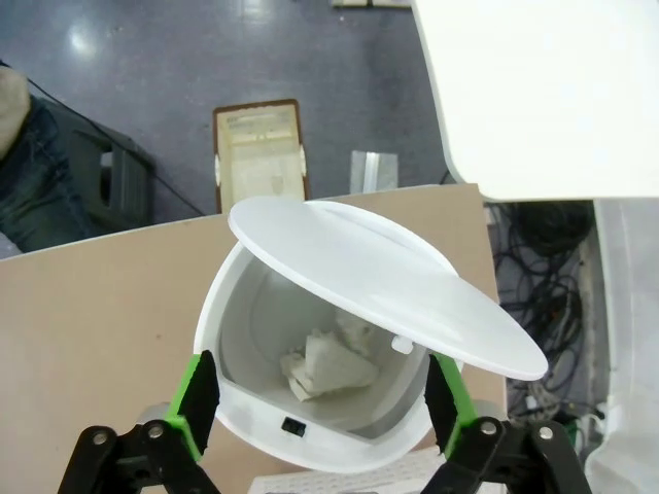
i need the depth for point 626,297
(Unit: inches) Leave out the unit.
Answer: 41.2
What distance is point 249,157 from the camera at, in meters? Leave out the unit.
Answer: 1.112
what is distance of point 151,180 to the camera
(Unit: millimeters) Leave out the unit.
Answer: 1154
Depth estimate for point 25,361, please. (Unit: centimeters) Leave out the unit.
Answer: 28.7
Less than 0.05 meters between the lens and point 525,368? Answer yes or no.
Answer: no
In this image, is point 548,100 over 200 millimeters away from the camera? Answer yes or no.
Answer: yes
